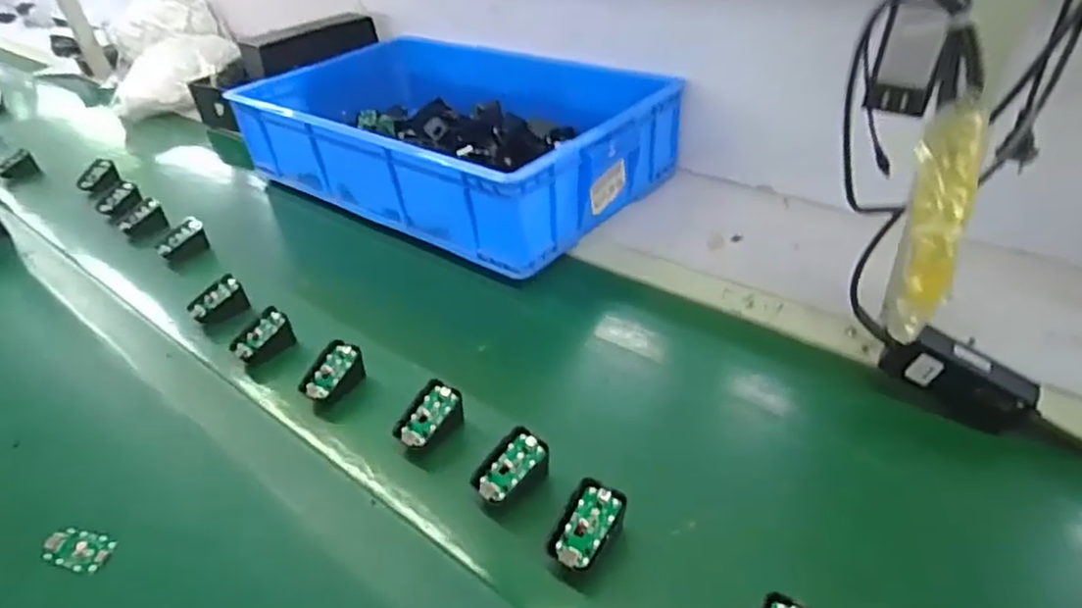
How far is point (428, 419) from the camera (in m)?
0.610
